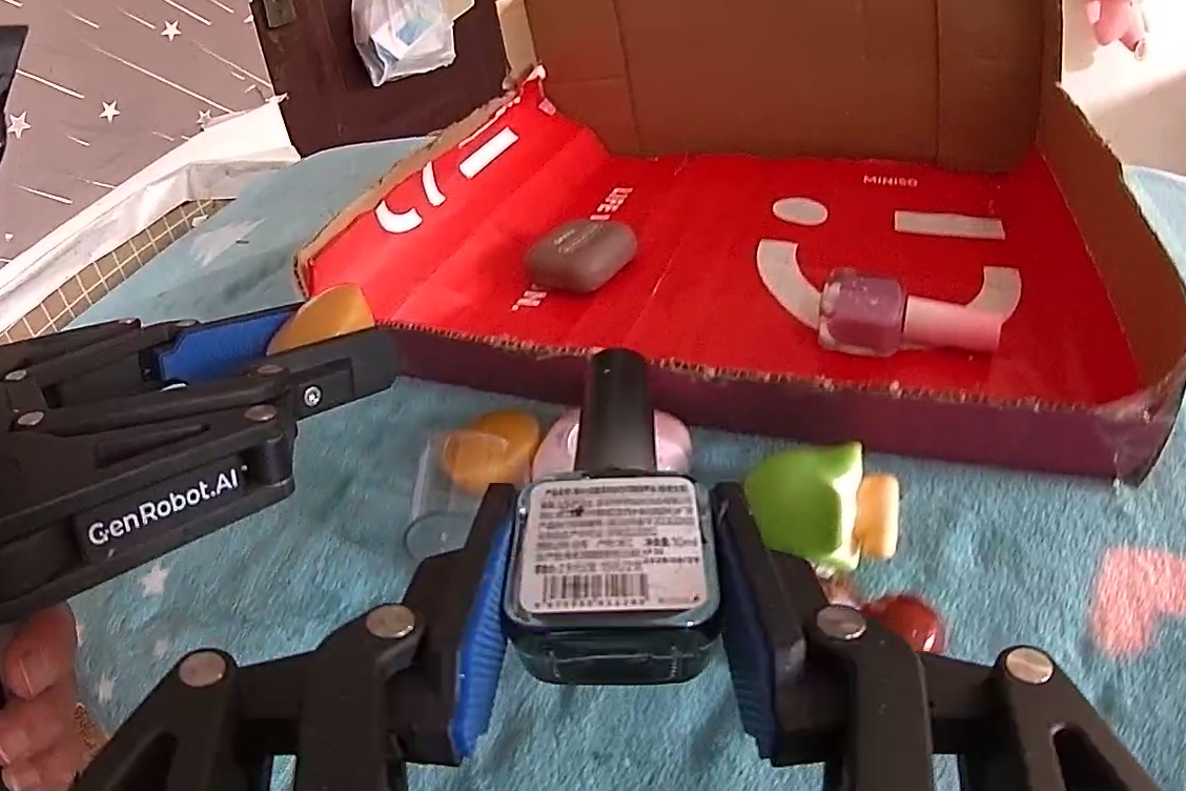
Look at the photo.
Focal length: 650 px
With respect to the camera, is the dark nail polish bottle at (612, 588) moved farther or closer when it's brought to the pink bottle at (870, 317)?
farther
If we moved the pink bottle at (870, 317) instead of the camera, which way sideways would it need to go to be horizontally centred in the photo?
left
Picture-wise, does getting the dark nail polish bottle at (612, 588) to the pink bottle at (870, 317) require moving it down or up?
up
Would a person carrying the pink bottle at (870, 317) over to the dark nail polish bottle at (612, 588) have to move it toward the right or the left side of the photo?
left
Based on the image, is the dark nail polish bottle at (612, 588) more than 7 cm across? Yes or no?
no
